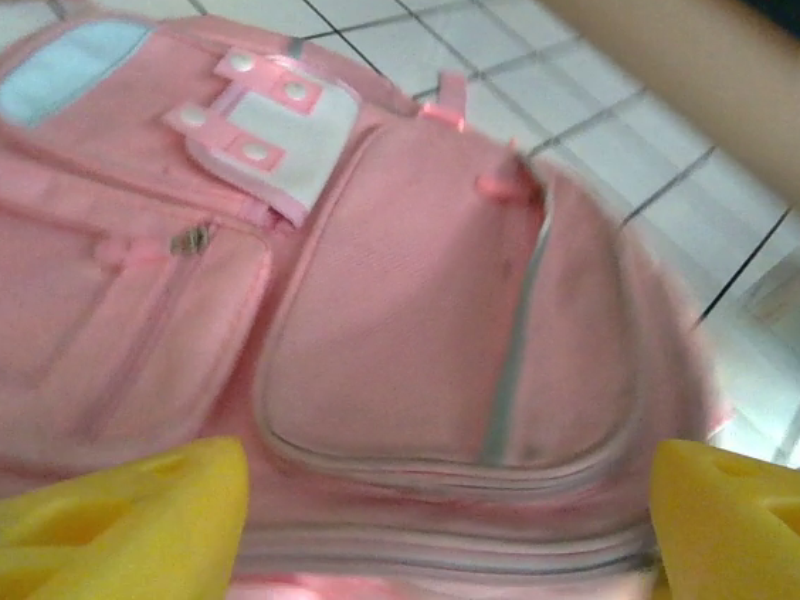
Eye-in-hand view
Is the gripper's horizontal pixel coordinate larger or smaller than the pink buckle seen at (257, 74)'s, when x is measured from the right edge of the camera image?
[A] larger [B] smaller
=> [B]
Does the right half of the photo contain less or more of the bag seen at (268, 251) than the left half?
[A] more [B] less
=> [B]
